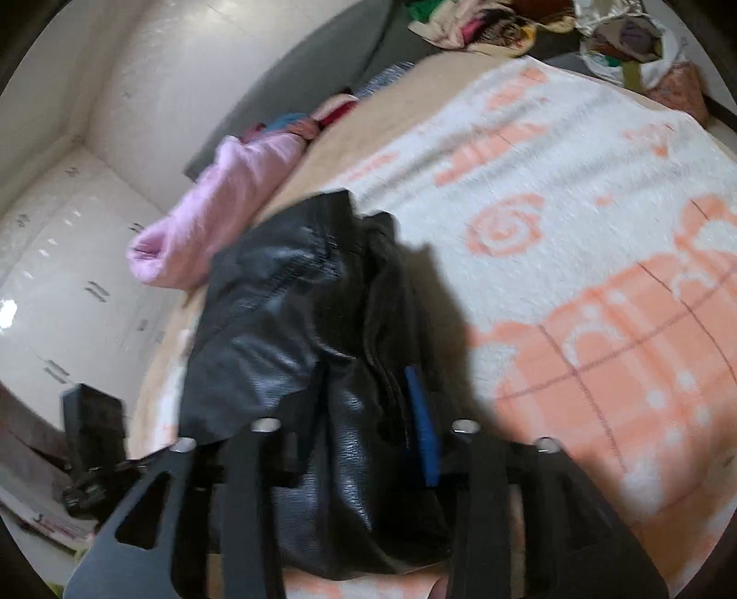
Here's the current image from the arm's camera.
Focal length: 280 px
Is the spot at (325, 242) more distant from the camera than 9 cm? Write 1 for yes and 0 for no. 1
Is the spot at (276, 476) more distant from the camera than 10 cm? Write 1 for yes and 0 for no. 0
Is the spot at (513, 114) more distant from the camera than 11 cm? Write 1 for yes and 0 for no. 1
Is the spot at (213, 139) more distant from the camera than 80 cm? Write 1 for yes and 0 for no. 1
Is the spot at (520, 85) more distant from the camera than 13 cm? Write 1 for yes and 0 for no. 1
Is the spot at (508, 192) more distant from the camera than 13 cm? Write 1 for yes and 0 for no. 1
